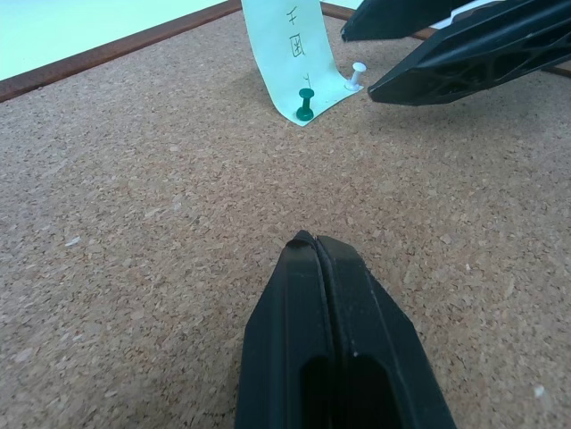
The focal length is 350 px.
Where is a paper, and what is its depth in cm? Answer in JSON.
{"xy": [286, 29], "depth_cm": 16.0}
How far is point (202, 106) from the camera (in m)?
0.167
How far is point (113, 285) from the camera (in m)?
0.101
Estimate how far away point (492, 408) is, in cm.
8.1
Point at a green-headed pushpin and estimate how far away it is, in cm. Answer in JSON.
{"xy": [304, 113], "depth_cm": 15.8}
